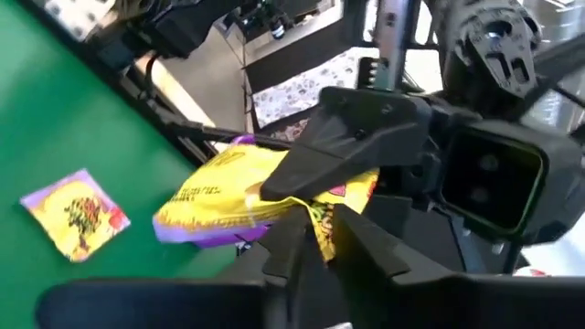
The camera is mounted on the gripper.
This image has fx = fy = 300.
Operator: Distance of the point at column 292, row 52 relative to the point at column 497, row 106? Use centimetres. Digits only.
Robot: 409.7
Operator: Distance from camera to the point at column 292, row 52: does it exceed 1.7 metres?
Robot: yes
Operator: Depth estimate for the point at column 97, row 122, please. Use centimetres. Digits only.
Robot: 38.3
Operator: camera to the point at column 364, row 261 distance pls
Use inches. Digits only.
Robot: 2.8
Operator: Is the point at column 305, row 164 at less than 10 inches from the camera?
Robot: yes
